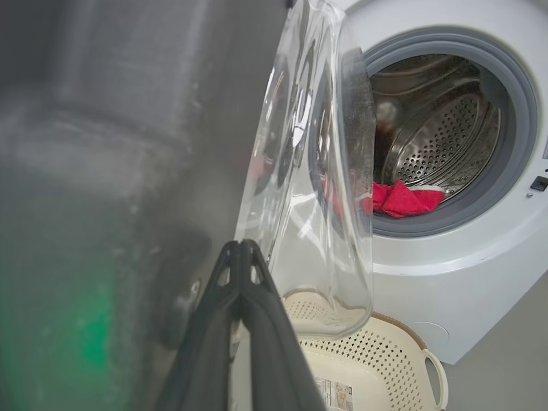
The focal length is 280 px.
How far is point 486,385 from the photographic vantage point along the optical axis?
2.167 ft

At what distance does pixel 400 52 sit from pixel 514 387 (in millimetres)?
779

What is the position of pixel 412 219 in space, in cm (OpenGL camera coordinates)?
(25.3, -2.5, -54.3)

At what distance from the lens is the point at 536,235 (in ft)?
1.554

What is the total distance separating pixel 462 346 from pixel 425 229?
29.7cm

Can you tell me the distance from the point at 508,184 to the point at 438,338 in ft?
1.157

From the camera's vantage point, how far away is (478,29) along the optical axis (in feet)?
1.212

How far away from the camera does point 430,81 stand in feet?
2.194

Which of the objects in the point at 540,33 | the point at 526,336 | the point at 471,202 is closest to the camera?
the point at 540,33

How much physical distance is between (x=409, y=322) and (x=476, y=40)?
51.5 cm

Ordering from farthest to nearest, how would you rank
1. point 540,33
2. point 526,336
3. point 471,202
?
point 526,336
point 471,202
point 540,33

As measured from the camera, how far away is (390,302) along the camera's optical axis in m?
0.598

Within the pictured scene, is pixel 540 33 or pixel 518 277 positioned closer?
pixel 540 33

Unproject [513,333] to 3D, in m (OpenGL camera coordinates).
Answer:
(0.658, -0.353, -0.817)

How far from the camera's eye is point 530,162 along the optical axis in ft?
1.445

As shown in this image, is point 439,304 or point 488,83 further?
point 439,304

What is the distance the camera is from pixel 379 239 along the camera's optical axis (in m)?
0.553

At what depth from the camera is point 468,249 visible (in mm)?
527

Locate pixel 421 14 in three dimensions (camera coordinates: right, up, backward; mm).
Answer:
(193, 250, -371)

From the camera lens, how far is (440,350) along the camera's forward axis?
0.638 metres

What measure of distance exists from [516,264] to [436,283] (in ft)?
0.421

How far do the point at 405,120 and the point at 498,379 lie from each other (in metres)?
0.647

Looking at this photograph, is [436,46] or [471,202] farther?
[471,202]
